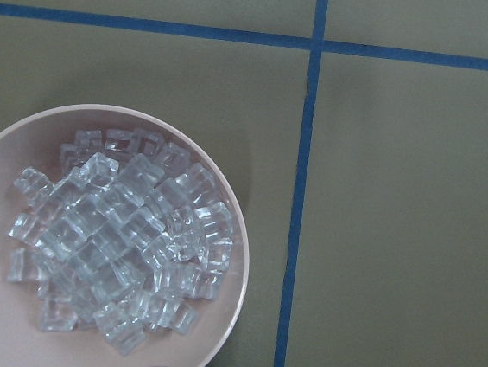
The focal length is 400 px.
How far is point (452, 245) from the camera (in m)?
0.364
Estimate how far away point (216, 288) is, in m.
0.314
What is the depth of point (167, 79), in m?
0.350
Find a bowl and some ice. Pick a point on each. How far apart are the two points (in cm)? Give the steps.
Bowl: at (11, 341), depth ≈ 28.7 cm
Ice: at (23, 267), depth ≈ 31.0 cm
Difference in the image plane ≈ 4.7 cm
Depth difference = 31.0 - 28.7 = 2.3 cm
Distance = sqrt(difference in the image plane^2 + depth difference^2) = sqrt(4.7^2 + 2.3^2) = 5.2 cm
